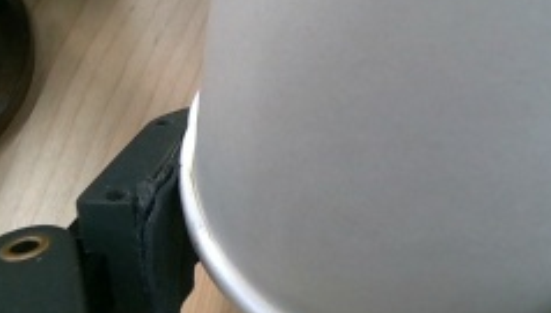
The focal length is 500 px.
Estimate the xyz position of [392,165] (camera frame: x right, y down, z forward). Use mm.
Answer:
(12, 1, 52)

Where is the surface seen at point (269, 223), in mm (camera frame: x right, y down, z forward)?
(-1, 8, 64)

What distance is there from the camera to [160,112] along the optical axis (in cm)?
19.7

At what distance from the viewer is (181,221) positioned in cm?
8.4

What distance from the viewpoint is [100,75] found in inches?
7.75

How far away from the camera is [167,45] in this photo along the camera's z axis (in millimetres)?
207

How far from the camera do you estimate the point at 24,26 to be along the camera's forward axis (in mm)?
186

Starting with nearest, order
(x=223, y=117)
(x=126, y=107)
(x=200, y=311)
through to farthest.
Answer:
(x=223, y=117) < (x=200, y=311) < (x=126, y=107)

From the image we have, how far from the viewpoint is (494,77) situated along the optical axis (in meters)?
0.04

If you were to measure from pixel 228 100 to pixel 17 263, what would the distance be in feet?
0.11

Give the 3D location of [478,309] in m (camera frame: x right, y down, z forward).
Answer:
(0.025, 0.019, 0.061)

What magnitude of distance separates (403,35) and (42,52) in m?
0.18

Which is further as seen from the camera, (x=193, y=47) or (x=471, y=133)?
(x=193, y=47)

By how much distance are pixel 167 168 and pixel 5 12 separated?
14.1cm

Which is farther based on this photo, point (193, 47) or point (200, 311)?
point (193, 47)

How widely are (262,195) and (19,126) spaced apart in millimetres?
149

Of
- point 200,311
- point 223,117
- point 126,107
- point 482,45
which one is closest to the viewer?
point 482,45

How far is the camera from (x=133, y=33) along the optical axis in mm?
206

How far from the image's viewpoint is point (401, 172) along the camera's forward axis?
0.05 meters

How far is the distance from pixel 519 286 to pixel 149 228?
1.99 inches

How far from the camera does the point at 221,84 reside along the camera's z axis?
63 mm

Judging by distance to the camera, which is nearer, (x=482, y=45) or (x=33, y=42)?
(x=482, y=45)
